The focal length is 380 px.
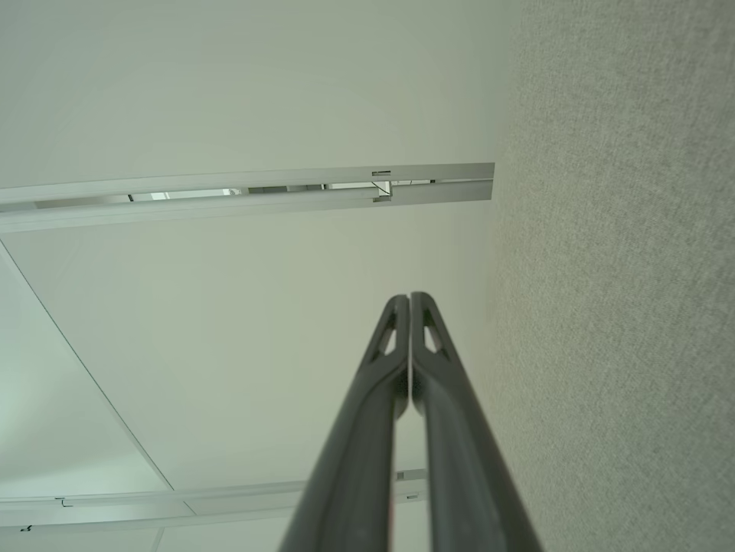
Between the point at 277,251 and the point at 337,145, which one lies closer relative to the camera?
the point at 337,145

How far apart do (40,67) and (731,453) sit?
0.929 metres

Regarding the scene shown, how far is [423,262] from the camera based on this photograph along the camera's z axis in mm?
816

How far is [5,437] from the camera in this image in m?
1.129

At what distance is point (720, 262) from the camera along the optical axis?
0.131m

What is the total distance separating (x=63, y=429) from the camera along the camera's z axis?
1.110 metres

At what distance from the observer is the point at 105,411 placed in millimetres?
1067

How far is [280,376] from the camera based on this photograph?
101.0 centimetres

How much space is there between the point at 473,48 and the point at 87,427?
4.416ft

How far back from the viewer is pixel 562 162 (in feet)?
0.786

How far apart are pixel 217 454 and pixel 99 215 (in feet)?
2.605

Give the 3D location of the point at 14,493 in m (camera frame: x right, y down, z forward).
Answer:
(-1.187, 0.731, 1.298)

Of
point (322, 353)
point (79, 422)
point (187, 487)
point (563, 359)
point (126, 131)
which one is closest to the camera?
point (563, 359)

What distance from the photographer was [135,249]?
2.652 feet

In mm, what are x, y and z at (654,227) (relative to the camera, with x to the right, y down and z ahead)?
(131, -22, 161)

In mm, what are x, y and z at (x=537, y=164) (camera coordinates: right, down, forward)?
(129, -85, 279)

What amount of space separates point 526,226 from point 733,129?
18.3 cm

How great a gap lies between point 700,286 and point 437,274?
69.2 centimetres

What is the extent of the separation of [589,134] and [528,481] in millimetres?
286

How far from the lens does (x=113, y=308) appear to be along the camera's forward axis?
2.924ft

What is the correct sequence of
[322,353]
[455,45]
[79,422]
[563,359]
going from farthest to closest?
[79,422], [322,353], [455,45], [563,359]

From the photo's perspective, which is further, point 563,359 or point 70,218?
point 70,218

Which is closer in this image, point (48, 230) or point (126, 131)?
point (126, 131)
